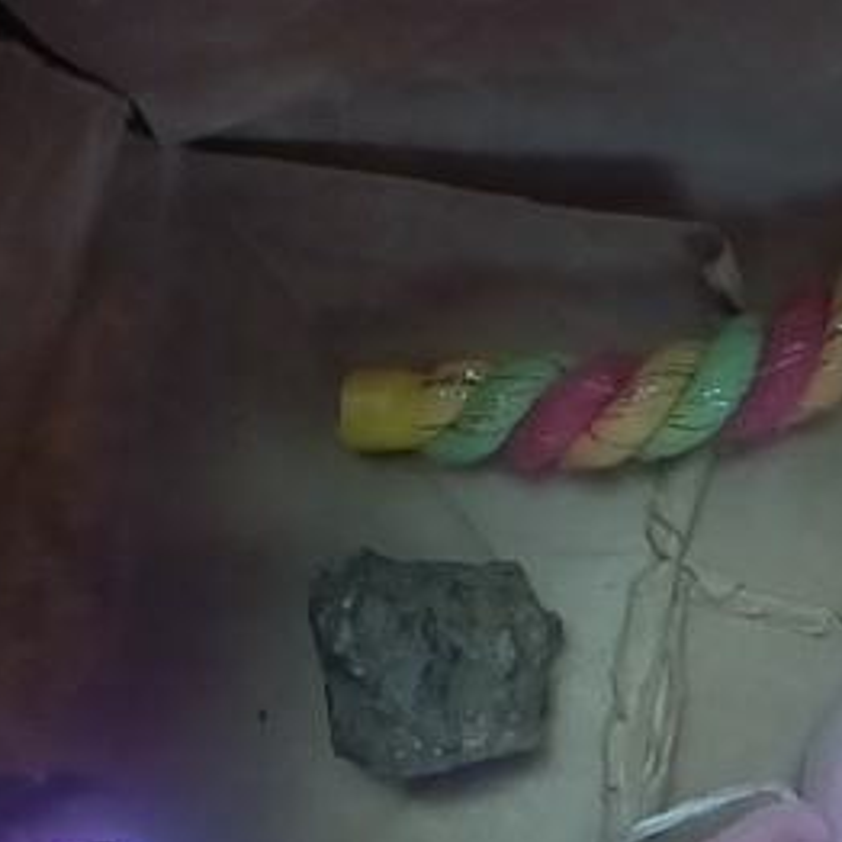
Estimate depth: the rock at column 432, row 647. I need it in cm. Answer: Somewhere near 14.6cm.
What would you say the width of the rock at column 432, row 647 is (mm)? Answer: Something like 34mm.
